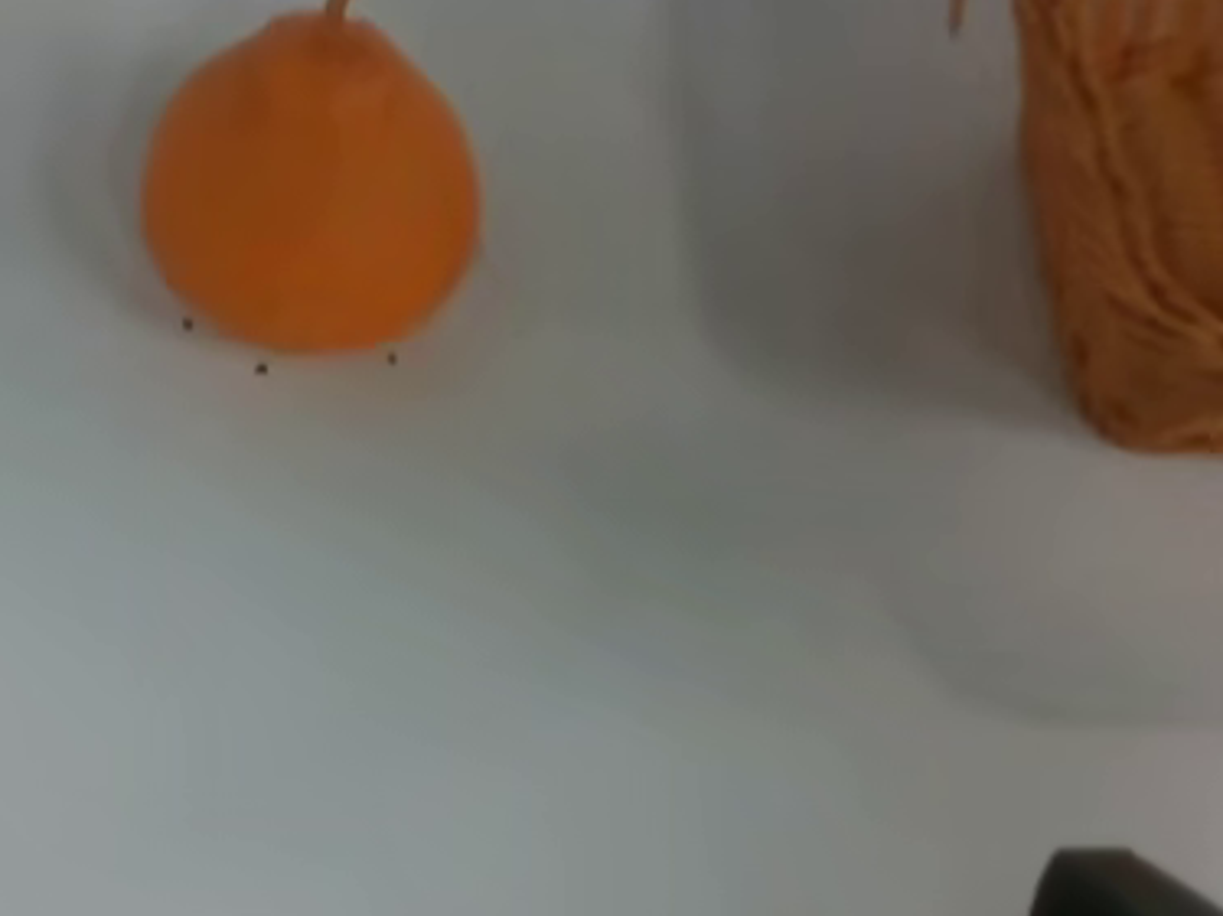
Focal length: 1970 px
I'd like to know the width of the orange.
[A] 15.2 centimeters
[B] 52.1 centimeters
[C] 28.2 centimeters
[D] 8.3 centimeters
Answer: [D]
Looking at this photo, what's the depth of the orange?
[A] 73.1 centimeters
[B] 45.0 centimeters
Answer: [B]
